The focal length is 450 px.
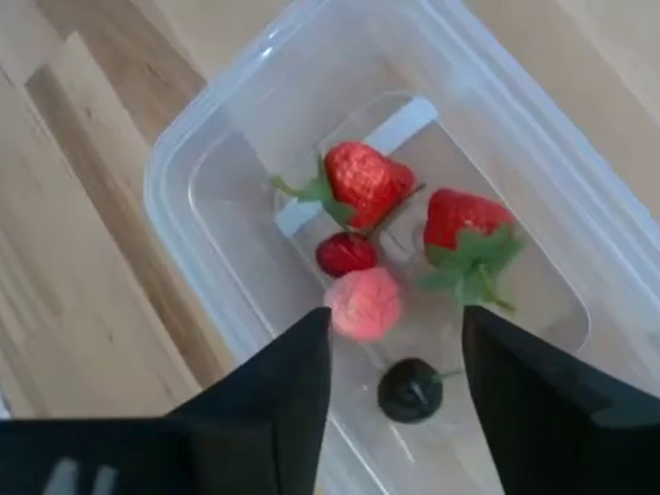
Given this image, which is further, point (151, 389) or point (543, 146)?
point (151, 389)

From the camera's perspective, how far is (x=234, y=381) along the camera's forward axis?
0.07 meters

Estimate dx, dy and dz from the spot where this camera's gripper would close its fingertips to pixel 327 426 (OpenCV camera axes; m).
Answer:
(-0.019, 0.041, 0.040)

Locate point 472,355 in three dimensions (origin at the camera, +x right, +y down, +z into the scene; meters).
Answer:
(0.031, 0.023, 0.094)

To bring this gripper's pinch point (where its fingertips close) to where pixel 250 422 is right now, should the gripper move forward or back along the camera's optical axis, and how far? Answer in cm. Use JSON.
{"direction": "back", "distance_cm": 5.2}

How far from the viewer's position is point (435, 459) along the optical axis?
0.18m

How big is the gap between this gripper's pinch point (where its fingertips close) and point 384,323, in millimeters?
46

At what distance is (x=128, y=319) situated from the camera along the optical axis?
0.23m

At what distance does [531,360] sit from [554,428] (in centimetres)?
1.2

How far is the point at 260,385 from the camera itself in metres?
0.07

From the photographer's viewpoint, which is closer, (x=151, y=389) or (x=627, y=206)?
(x=627, y=206)

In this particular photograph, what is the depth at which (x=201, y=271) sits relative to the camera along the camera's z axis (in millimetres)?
156

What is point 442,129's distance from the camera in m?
0.18

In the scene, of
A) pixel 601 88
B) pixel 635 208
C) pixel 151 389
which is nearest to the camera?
pixel 635 208

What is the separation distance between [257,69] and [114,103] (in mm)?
121

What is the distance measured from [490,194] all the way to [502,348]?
108 mm

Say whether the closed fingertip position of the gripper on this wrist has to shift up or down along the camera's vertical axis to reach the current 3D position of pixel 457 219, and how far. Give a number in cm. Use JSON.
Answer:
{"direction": "up", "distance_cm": 2.8}

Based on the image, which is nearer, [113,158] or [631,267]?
[631,267]

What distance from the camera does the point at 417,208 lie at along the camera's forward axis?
18.3 cm

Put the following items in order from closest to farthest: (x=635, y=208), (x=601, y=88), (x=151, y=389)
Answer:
1. (x=635, y=208)
2. (x=601, y=88)
3. (x=151, y=389)

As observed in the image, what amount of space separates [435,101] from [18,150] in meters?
0.23

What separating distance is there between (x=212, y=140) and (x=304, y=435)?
119 mm

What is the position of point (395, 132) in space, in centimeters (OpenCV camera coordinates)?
(2.8, -4.8, 18.6)

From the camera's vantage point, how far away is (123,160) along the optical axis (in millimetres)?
233

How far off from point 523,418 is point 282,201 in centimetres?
14.9

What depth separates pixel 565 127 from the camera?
118 millimetres

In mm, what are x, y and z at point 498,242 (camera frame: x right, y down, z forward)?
(56, -2, 144)
